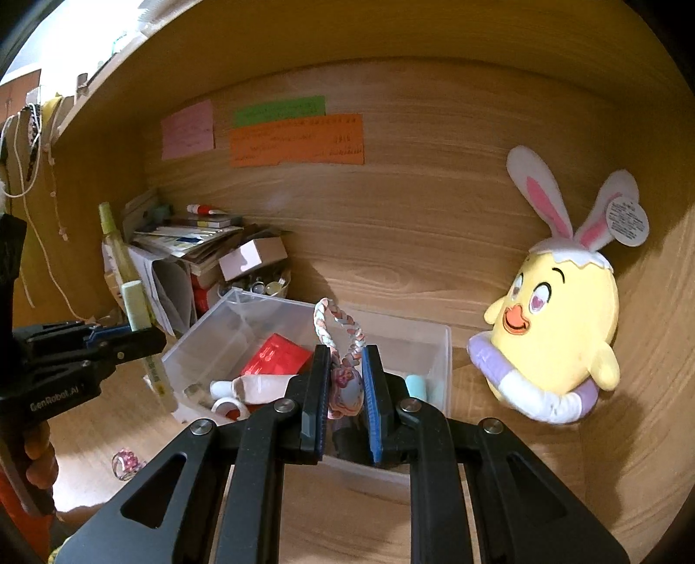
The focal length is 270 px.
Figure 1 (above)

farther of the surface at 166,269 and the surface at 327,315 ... the surface at 166,269
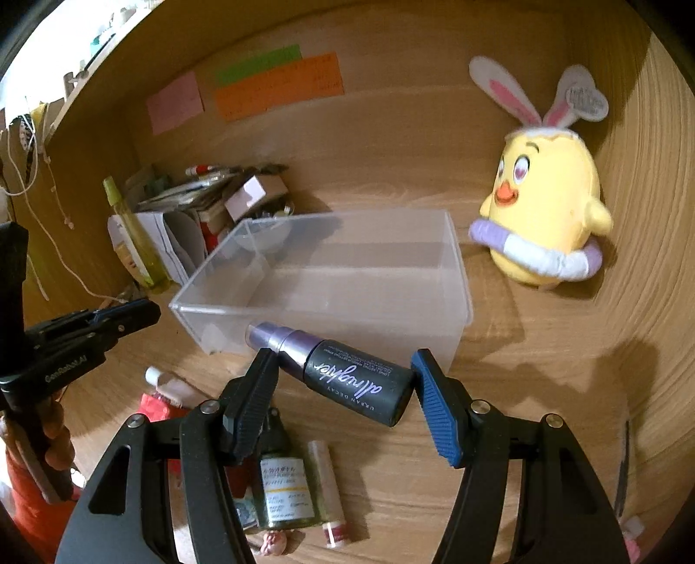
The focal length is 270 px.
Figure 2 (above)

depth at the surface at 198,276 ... 25 centimeters
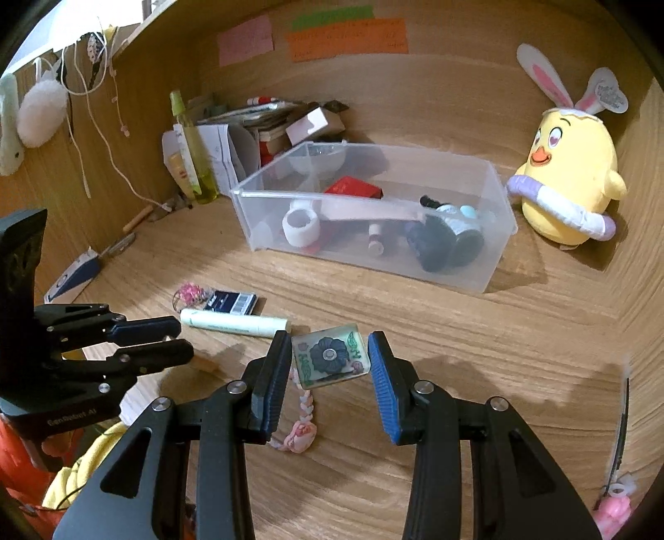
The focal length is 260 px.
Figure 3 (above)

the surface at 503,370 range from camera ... 15 centimeters
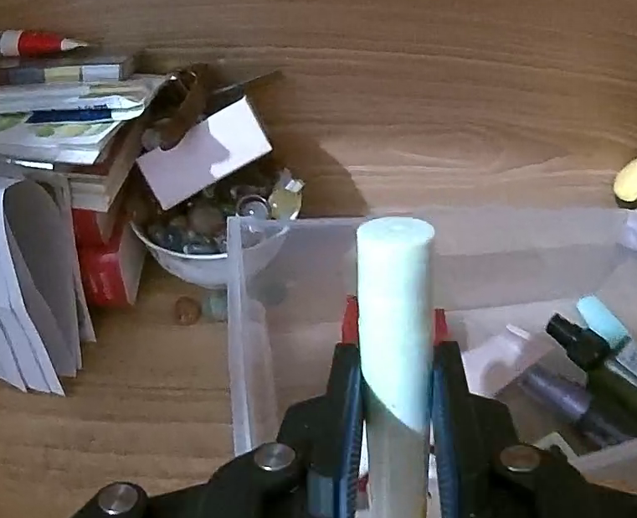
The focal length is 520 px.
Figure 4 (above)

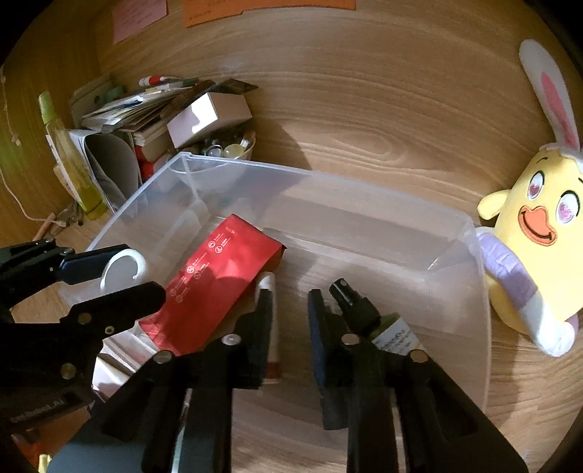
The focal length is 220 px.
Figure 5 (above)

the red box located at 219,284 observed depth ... 16 centimeters
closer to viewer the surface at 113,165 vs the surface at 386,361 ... the surface at 386,361
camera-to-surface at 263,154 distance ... 28 centimeters
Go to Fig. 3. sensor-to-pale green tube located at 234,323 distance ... 20 centimeters
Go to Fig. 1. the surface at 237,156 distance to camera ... 34 centimeters
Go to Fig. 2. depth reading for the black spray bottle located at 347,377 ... 10 centimeters
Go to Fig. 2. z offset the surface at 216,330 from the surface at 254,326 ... 9 centimeters
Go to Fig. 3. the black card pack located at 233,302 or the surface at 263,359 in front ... the surface at 263,359
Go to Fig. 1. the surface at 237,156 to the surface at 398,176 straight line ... 24 centimeters
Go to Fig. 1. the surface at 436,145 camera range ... 26 centimeters
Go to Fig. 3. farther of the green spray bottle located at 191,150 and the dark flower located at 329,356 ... the green spray bottle
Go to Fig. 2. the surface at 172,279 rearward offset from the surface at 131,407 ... 18 centimeters
